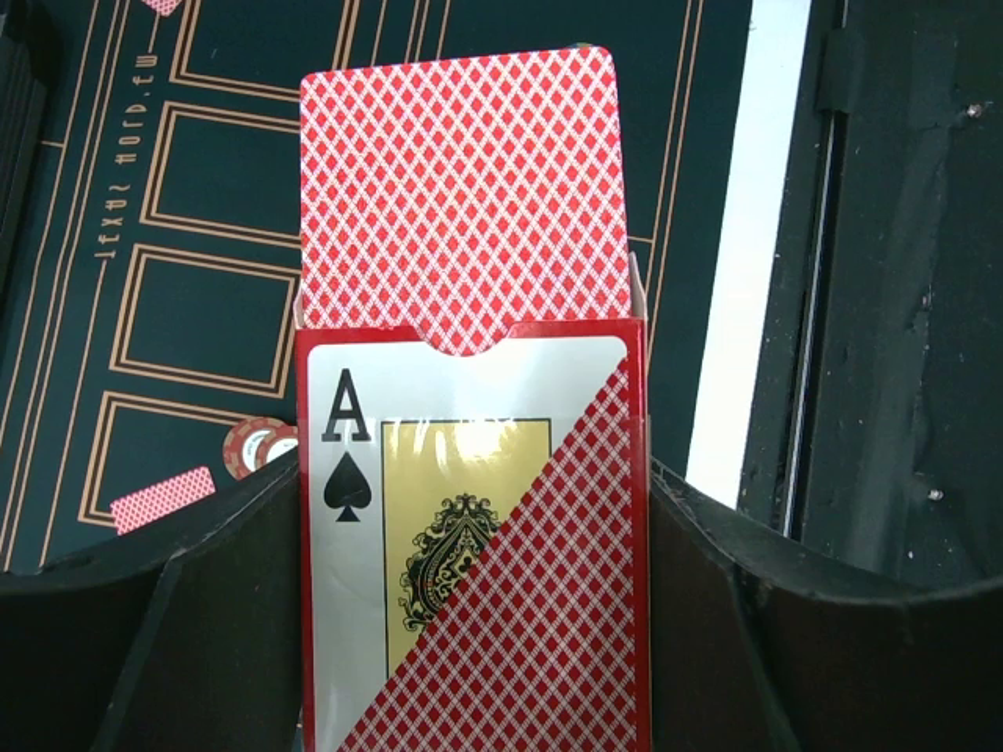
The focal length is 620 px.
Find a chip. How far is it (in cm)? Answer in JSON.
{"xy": [242, 439], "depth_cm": 35.1}
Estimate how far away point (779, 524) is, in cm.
37.5
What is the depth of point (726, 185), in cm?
38.1
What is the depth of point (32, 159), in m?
0.38
